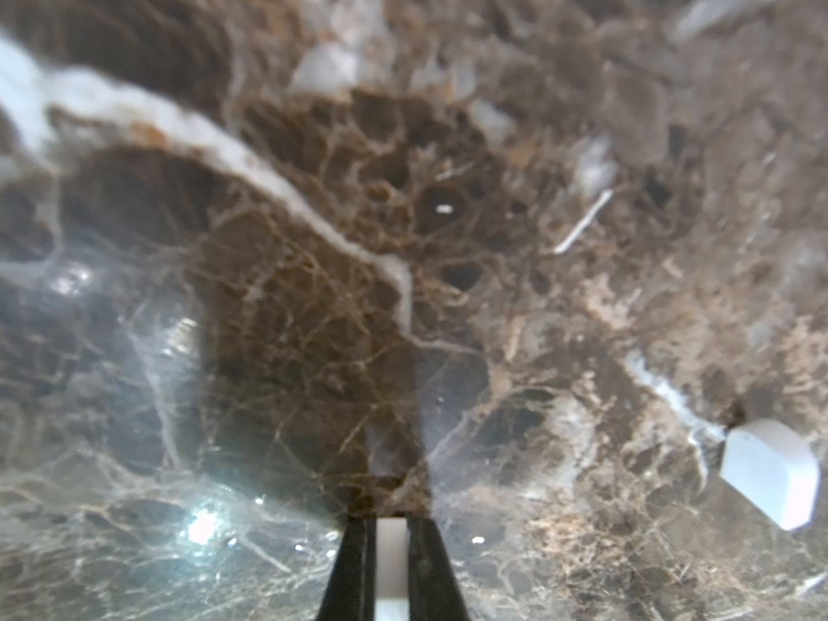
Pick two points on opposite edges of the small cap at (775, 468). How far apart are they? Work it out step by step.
Actual size ≈ 2.0 cm
Edge pixels: (749, 500), (801, 438)
Size in the image = √((801 − 749)² + (500 − 438)²) = 81 px
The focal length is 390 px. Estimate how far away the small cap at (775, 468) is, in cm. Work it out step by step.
Distance = focal length × actual size ÷ size in the image = 390 × 2.0 ÷ 81 = 9.6 cm
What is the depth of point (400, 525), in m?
0.091
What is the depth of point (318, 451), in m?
0.082
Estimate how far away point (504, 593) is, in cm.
11.9
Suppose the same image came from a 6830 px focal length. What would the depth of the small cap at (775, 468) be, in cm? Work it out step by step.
Distance = focal length × actual size ÷ size in the image = 6830 × 2.0 ÷ 81 = 168.6 cm
